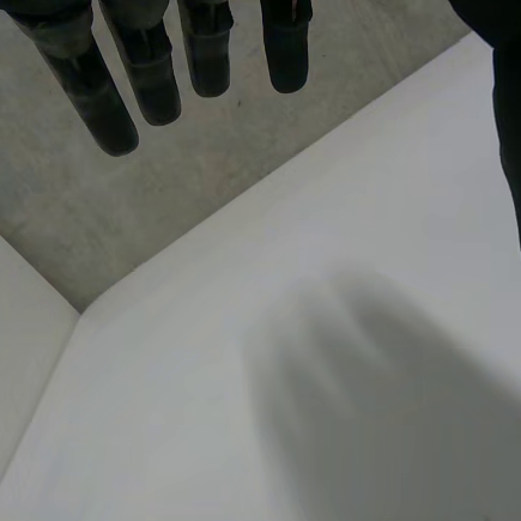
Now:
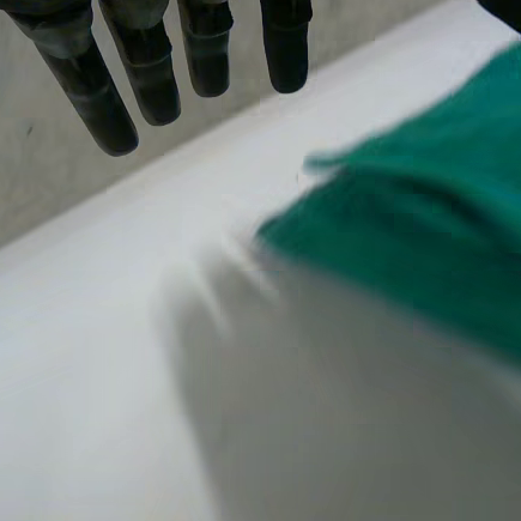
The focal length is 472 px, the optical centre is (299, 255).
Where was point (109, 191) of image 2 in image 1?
[307, 152]
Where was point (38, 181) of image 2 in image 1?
[247, 148]
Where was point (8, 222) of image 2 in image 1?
[224, 186]
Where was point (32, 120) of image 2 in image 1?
[242, 95]
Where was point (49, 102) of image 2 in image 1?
[255, 78]
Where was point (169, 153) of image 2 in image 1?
[355, 114]
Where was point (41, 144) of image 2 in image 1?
[249, 116]
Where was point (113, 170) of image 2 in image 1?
[306, 134]
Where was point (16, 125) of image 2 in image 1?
[229, 101]
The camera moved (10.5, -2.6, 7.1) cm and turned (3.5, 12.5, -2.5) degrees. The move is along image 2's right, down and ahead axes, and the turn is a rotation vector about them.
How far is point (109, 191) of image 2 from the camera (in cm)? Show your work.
In image 1: (307, 152)
Lens distortion: small
Without the rotation = (307, 152) rotated by (-3.5, -12.5, 2.5) degrees = (207, 178)
Disparity in x = 207 - 109 = 98 px
Pixels from centre = 207 - 299 = -92 px
Depth = (focal length * move right - pixels from centre * move ahead) / disparity = (472 * 10.5 - (-92) * 7.1) / 98 = (4956 - (-653.2)) / 98 = 5609.2 / 98 = 57.2 cm
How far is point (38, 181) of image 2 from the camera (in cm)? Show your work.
In image 1: (247, 148)
Lens distortion: small
Without the rotation = (247, 148) rotated by (-3.5, -12.5, 2.5) degrees = (144, 169)
Disparity in x = 144 - 38 = 106 px
Pixels from centre = 144 - 299 = -155 px
Depth = (focal length * move right - pixels from centre * move ahead) / disparity = (472 * 10.5 - (-155) * 7.1) / 106 = (4956 - (-1100.5)) / 106 = 6056.5 / 106 = 57.1 cm
